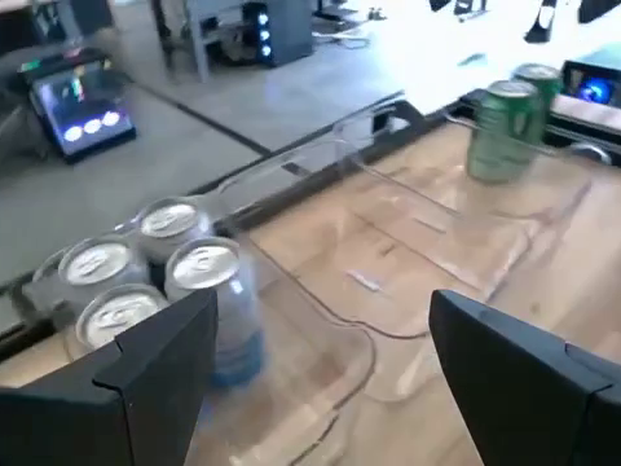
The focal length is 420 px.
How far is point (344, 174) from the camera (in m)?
0.61
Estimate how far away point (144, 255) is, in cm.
34.2
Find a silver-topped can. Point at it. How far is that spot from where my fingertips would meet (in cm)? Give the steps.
Where the fingertips would meet: pixel (323, 310), depth ≈ 11.0 cm
Silver-topped can: pixel (172, 220), depth ≈ 35.1 cm
Forward = object depth − fingertip depth = 35.1 − 11.0 = 24.1 cm
Right of the fingertips ≈ -10.4 cm
Down from the fingertips ≈ -3.3 cm
Straight-line distance = √(forward² + right² + down²) = √(24.1² + (-10.4)² + (-3.3)²) = 26.5 cm
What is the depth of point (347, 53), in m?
3.61
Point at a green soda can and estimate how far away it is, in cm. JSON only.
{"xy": [534, 73], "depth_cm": 54.7}
